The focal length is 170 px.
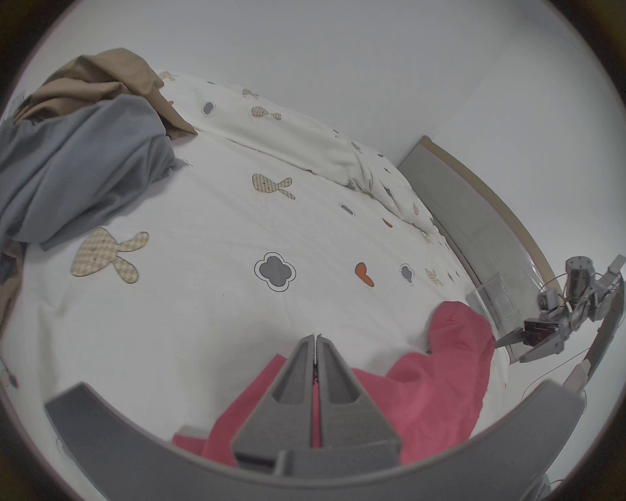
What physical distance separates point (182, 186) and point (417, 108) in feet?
4.36

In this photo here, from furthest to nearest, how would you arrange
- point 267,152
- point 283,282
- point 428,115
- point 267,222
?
point 428,115 > point 267,152 > point 267,222 > point 283,282

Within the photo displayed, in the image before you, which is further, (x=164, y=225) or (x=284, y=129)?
(x=284, y=129)

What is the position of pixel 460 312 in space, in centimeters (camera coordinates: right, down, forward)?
(32.4, 13.5, 28.4)

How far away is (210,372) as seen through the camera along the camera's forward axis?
0.321 feet

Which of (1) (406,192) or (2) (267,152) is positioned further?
(1) (406,192)

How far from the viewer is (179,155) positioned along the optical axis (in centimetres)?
21.7

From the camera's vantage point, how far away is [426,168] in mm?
969

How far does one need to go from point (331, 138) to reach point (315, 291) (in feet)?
1.39

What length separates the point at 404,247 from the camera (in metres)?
0.41

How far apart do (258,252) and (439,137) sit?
1580 mm

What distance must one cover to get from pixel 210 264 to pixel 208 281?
19mm

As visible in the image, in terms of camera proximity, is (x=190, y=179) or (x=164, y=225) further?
(x=190, y=179)

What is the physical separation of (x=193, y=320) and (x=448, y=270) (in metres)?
0.72

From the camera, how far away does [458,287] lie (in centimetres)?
48.6

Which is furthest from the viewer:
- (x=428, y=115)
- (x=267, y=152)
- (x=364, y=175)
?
(x=428, y=115)

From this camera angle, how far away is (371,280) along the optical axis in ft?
0.84

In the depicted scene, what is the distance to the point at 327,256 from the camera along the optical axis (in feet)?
0.79

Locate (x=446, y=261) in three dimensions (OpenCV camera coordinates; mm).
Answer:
(548, 44, 584)

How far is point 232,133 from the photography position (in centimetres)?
33.5

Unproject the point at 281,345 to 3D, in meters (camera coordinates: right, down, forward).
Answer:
(-0.028, 0.085, 0.138)

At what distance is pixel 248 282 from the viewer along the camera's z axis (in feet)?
0.53

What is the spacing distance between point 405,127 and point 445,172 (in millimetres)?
394
